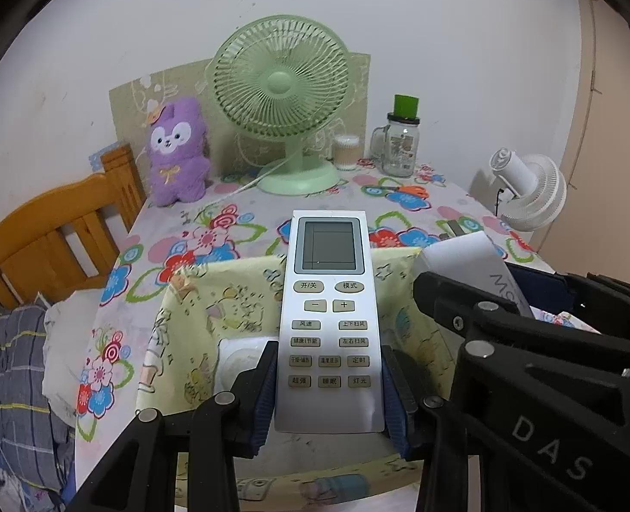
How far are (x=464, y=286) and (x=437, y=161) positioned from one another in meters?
0.774

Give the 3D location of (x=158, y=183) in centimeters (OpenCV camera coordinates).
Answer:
(-31.2, -15.2, 45.1)

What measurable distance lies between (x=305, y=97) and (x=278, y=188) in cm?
18.7

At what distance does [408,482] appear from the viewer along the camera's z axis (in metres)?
0.078

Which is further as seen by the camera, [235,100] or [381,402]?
[235,100]

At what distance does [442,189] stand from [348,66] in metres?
0.336

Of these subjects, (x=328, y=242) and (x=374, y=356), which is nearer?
(x=374, y=356)

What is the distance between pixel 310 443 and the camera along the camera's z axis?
0.164 m

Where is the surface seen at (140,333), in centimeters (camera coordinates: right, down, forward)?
(-20.5, 8.4, 24.9)

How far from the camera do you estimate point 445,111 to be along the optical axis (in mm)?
616

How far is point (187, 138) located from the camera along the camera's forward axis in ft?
1.433

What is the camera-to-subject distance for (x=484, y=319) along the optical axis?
0.207 feet

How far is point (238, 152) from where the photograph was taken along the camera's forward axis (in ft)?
1.864

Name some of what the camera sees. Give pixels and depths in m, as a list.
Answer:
- silver remote control (329, 325): 0.112 m
- yellow fabric basket (204, 307): 0.204 m

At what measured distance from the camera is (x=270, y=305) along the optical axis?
21.0 centimetres

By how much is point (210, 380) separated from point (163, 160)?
43.2cm

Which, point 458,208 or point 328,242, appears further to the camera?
point 458,208

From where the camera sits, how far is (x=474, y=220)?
429mm
